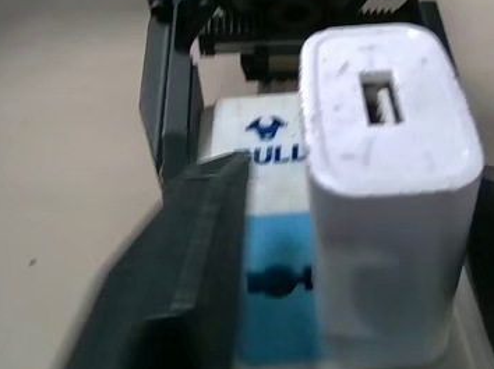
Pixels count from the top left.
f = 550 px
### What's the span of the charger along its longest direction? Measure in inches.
2.2

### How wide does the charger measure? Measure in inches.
0.8

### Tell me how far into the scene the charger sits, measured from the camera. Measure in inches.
2.7

